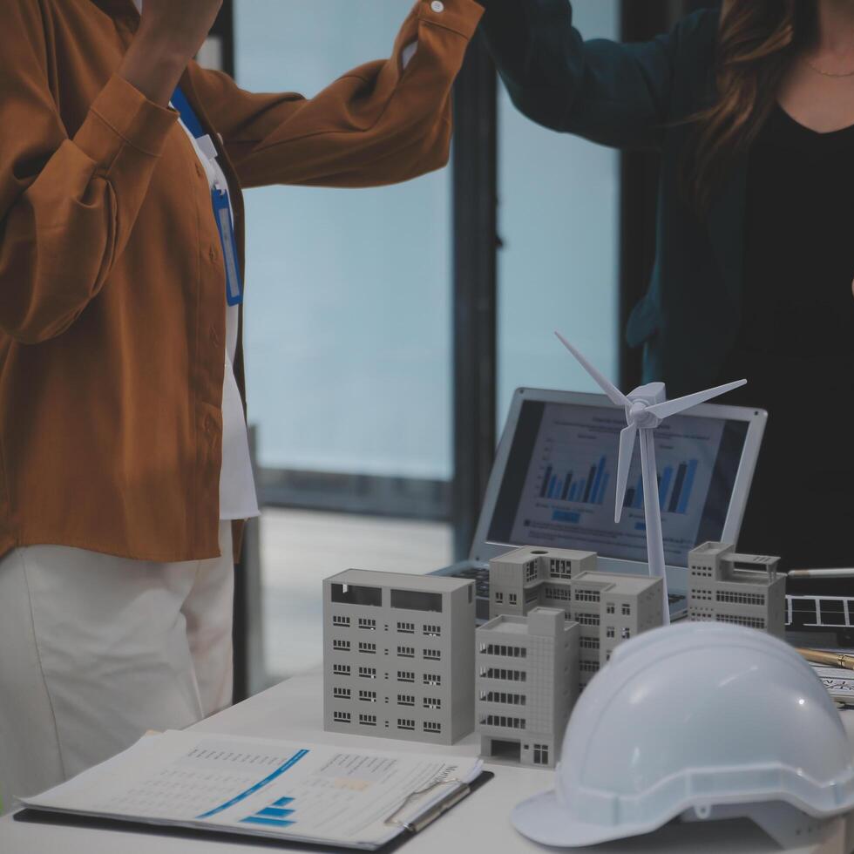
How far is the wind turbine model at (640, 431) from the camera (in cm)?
266.7
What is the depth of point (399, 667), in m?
2.53
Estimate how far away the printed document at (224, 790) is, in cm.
242.4
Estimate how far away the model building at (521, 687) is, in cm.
248.1
